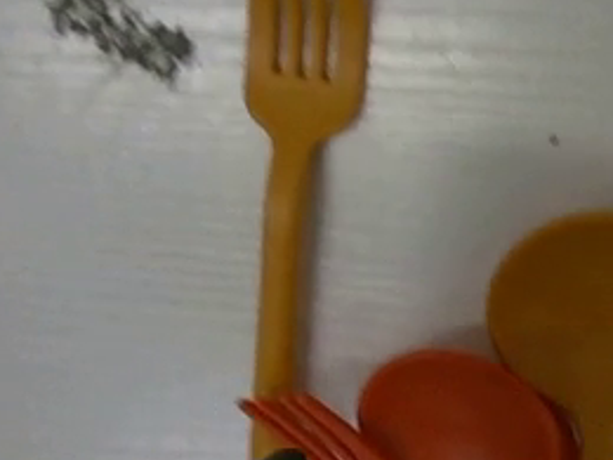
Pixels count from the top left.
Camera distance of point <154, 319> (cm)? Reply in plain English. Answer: Point <154, 319> lies at roughly 20.6 centimetres from the camera.
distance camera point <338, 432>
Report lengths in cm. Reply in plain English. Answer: The camera is separated from point <338, 432> by 18.8 centimetres.
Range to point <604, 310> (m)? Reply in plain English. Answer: Point <604, 310> has a depth from the camera of 0.162 metres.
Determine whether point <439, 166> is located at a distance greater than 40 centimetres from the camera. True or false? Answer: False.
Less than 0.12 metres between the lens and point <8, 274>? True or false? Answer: False.
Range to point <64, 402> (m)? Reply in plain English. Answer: Point <64, 402> is at a depth of 0.217 metres.
